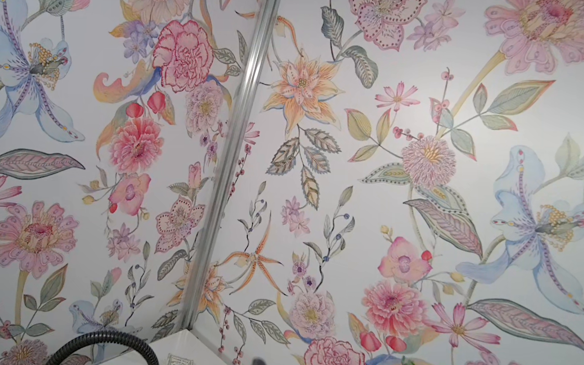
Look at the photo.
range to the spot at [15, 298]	0.57 m
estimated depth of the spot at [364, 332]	0.76 m
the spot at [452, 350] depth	0.68 m
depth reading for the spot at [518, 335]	0.64 m
